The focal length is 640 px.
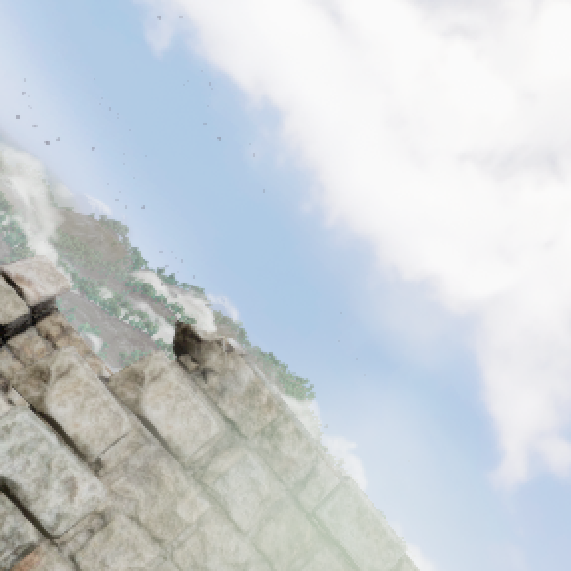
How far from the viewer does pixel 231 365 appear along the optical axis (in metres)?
4.45

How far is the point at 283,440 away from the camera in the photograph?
4.43m

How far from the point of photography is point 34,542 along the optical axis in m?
3.75

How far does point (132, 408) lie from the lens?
4.16m

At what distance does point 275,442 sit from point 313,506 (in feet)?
1.75

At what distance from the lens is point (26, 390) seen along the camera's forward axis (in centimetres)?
397

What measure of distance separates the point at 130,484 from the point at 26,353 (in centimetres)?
580

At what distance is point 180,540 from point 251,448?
28.9 inches

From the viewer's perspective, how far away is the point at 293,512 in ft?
14.2

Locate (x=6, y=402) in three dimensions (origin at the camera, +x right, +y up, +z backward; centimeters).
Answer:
(-359, -166, -910)

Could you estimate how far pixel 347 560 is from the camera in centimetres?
436

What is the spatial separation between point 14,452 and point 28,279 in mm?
4585

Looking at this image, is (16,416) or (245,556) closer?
(16,416)

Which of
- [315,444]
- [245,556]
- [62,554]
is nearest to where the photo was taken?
[62,554]

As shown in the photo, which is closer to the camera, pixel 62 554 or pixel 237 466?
pixel 62 554

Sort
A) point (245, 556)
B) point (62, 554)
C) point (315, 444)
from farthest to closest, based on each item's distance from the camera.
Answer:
1. point (315, 444)
2. point (245, 556)
3. point (62, 554)

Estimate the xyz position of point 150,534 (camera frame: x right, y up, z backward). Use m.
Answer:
(-0.83, -1.59, -4.02)

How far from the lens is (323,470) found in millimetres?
4471

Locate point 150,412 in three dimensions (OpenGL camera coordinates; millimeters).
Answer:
(-823, -839, -4153)

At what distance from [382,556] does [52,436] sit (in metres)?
2.36

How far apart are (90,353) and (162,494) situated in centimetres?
580

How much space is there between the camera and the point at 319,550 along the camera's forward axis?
4.32 m

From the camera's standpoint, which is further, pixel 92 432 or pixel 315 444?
pixel 315 444
